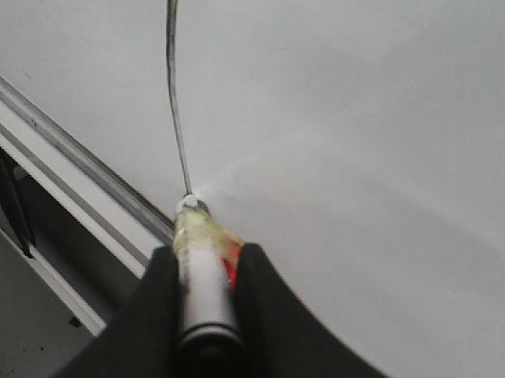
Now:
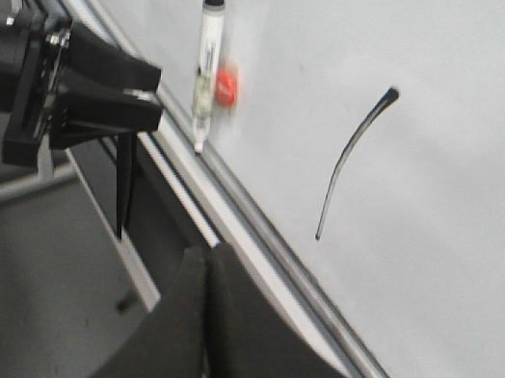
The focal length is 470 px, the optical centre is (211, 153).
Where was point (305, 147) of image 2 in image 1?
[127, 65]
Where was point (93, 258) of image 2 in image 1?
[31, 280]
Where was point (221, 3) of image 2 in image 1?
out of view
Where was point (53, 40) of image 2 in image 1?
out of view
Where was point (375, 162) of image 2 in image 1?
[207, 47]
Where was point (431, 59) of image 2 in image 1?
out of view
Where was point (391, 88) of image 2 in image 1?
out of view
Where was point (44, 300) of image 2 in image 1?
out of view
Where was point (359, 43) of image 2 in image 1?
out of view
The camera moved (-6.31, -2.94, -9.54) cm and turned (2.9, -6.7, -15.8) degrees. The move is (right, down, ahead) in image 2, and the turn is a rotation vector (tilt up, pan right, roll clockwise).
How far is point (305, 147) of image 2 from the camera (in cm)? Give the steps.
Match in image 1: (127, 65)
Lens distortion: small
With the camera's turn undone = (127, 65) rotated by (-2.9, 6.7, 15.8) degrees = (206, 78)
Shift in x = 206 − 305 = -99 px
Pixels from centre = 206 − 211 = -5 px
Depth = (focal length × move right − pixels from centre × move ahead) ÷ shift = (470 × (-6.31) − (-5) × (-9.54)) ÷ (-99) = (-2965.7 − 47.7) ÷ (-99) = -3013.4 ÷ (-99) = 30.4 cm
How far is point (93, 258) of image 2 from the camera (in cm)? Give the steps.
Match in image 1: (31, 280)
Lens distortion: small
With the camera's turn undone = (31, 280) rotated by (-2.9, 6.7, 15.8) degrees = (59, 255)
Shift in x = 59 − 93 = -34 px
Pixels from centre = 59 − 211 = -152 px
Depth = (focal length × move right − pixels from centre × move ahead) ÷ shift = (470 × (-6.31) − (-152) × (-9.54)) ÷ (-34) = (-2965.7 − 1450.08) ÷ (-34) = -4415.78 ÷ (-34) = 129.9 cm
